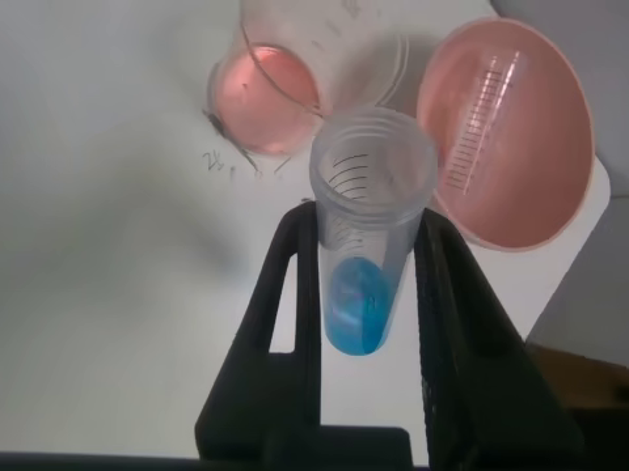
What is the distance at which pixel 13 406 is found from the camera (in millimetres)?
232

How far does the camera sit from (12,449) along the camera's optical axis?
231mm

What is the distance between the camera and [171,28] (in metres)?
0.264

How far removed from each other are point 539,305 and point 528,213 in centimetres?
11.4

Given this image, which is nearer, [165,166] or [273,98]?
[165,166]

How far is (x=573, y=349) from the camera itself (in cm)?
76.4

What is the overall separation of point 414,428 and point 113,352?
22.2 centimetres

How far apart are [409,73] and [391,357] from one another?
0.710 feet

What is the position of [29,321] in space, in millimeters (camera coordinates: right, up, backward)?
(-155, -47, -235)

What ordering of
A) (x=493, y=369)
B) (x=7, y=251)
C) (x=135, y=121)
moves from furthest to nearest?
(x=135, y=121)
(x=7, y=251)
(x=493, y=369)

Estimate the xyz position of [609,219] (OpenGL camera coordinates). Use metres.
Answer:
(0.322, 0.018, -0.449)

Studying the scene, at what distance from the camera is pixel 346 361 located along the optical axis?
0.303 m

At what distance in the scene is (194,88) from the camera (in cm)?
26.8

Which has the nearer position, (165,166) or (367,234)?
(367,234)

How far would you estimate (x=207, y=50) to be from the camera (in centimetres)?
27.2

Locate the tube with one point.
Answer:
(359, 306)

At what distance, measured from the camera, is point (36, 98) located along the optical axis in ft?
0.781

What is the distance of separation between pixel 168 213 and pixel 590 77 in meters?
0.353

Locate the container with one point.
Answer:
(307, 66)
